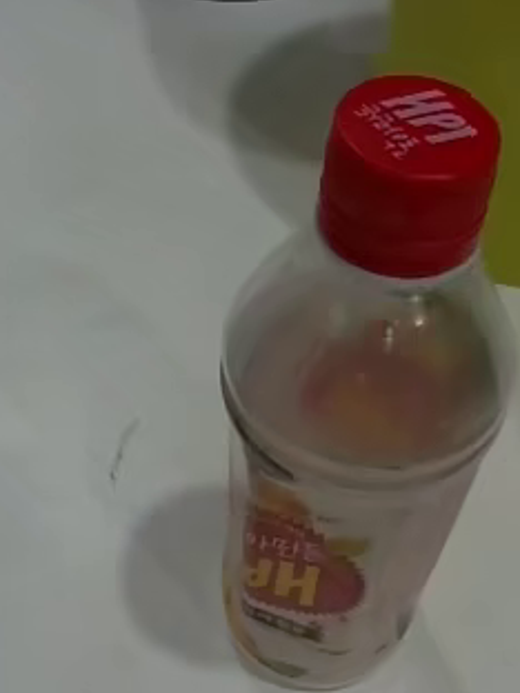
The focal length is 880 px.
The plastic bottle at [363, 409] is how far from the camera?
I'd estimate 174mm.
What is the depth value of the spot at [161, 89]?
510mm from the camera.
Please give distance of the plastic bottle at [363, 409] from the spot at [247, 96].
~372mm
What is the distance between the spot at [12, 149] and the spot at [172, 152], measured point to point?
Approximately 83mm.
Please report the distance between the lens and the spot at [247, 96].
I'd estimate 512mm.
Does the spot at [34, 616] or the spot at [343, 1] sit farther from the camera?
The spot at [343, 1] sits farther back.
